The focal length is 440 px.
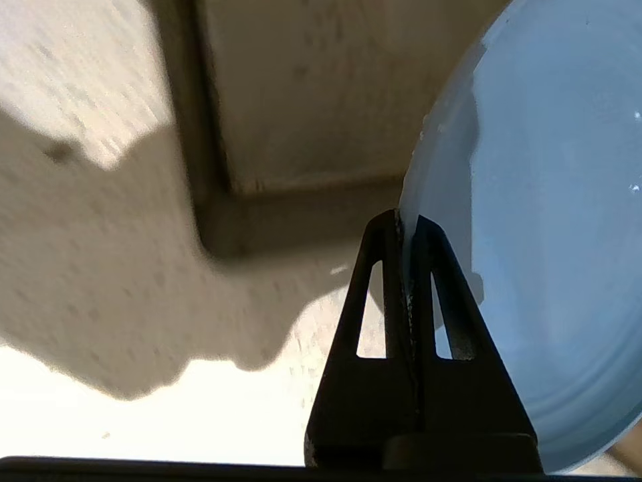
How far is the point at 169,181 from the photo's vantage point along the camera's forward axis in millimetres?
179

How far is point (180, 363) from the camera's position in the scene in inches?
7.34

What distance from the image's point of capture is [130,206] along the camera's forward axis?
17.6cm

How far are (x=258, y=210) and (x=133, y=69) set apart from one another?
7.1cm

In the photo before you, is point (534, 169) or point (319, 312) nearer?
point (534, 169)

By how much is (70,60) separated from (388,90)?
12.6 cm

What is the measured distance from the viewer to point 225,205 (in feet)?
0.61

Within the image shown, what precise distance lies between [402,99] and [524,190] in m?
0.08

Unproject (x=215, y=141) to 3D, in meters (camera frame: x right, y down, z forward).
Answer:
(-0.043, -0.041, 0.184)

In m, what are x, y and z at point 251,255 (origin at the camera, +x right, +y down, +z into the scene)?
(-0.029, 0.006, 0.190)

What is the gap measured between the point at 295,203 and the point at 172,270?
58 millimetres

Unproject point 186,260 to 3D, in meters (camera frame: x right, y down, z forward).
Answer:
(-0.054, 0.008, 0.183)

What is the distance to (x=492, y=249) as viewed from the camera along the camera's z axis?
0.15m

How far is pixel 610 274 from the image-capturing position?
173mm

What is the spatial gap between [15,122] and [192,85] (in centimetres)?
6.3

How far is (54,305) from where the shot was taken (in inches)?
6.80

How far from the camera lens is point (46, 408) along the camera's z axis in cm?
17.6

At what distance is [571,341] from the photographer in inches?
6.79

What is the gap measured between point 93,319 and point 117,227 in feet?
0.12
